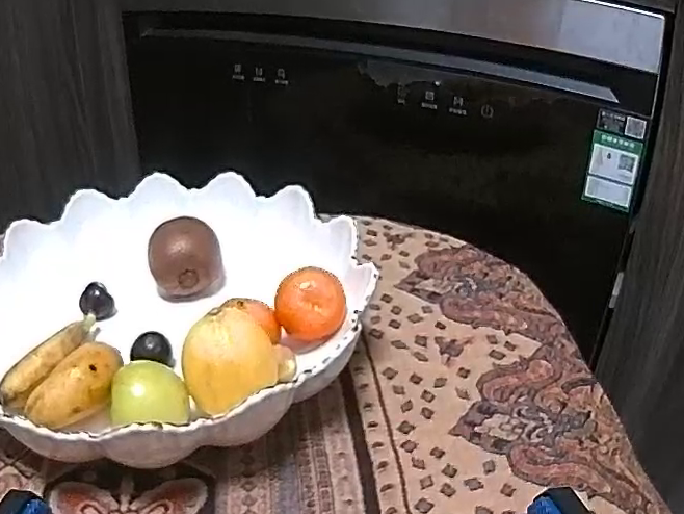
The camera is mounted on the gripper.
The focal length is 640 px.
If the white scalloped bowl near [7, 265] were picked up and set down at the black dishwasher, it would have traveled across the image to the right.
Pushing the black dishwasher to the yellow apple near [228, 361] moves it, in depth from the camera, closer
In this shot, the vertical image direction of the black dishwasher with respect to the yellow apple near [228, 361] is up.
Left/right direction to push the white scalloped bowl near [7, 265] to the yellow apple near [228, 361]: right.
